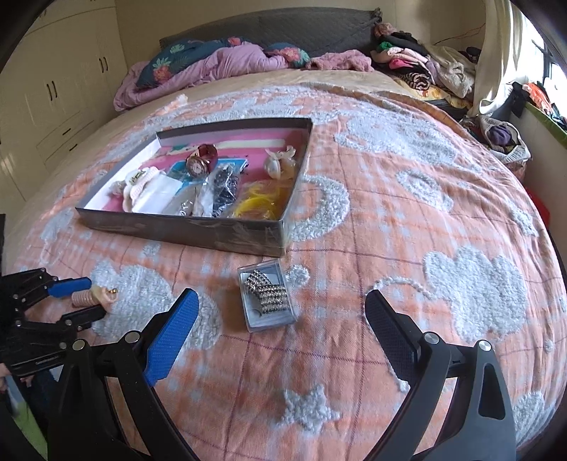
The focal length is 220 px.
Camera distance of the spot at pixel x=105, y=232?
21.6 centimetres.
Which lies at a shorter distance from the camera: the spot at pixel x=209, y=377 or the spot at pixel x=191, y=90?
Closer: the spot at pixel x=209, y=377
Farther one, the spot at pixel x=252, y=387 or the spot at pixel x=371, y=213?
I think the spot at pixel x=371, y=213.
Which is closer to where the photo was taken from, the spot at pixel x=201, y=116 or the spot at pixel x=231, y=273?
I'd say the spot at pixel x=231, y=273.
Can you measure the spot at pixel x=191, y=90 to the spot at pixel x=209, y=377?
I get 138.8 centimetres.
